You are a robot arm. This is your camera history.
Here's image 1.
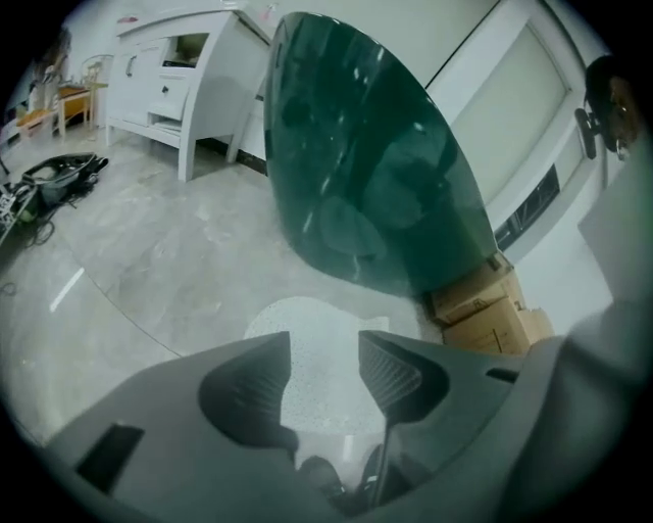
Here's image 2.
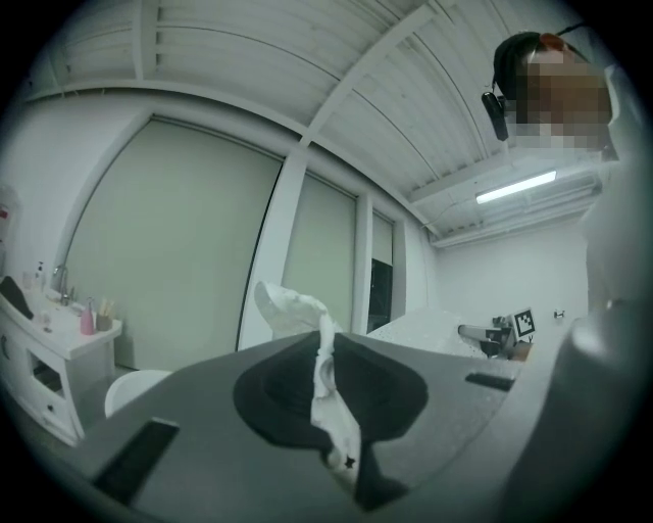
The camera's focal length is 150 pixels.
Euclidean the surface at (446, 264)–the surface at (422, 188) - 168 centimeters
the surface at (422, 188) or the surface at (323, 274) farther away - the surface at (422, 188)
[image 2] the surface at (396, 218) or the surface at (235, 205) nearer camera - the surface at (235, 205)
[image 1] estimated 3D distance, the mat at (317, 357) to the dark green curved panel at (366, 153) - 55 centimeters
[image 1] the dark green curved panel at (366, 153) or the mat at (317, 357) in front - the dark green curved panel
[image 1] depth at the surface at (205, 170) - 74 centimeters
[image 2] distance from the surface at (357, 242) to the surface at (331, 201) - 56 centimeters
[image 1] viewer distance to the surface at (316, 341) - 46 centimeters
